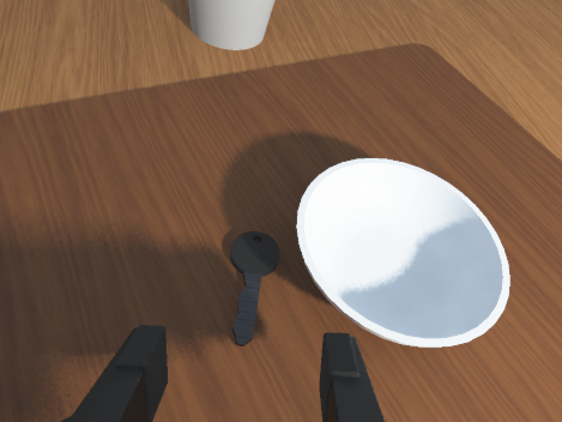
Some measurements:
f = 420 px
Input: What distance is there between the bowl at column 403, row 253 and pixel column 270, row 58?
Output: 16.3cm
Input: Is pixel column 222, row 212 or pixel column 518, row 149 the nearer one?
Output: pixel column 222, row 212
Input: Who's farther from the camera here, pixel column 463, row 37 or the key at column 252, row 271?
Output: pixel column 463, row 37
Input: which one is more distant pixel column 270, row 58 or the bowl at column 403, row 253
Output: pixel column 270, row 58
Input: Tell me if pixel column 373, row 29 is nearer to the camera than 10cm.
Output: no
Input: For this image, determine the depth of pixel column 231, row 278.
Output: 17.8cm
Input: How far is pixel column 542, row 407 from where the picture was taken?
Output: 16.9cm
